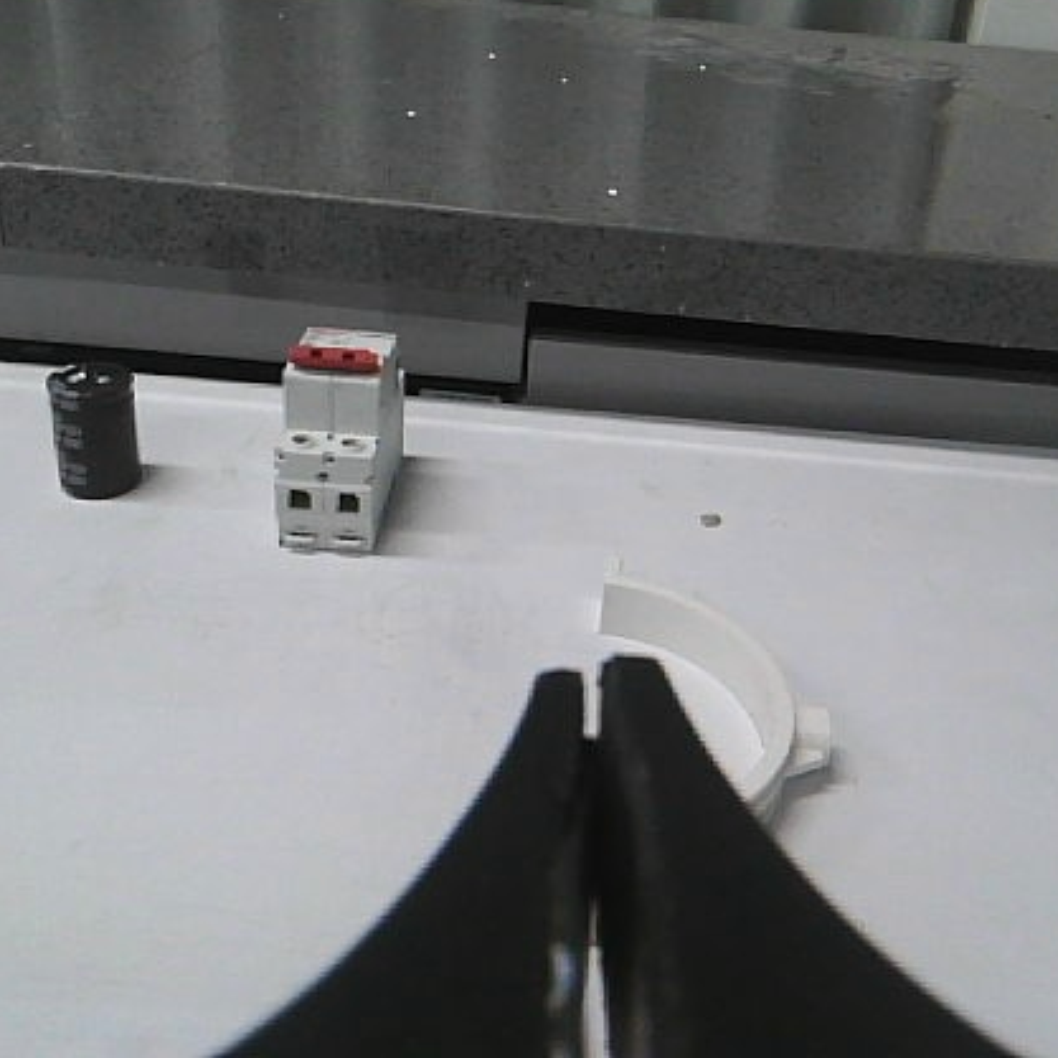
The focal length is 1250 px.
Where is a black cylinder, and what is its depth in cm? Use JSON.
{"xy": [92, 397], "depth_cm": 46.4}
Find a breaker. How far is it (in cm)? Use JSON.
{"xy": [341, 374], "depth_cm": 45.4}
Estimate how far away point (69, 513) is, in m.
0.479
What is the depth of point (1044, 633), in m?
0.462
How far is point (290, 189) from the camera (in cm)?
54.3
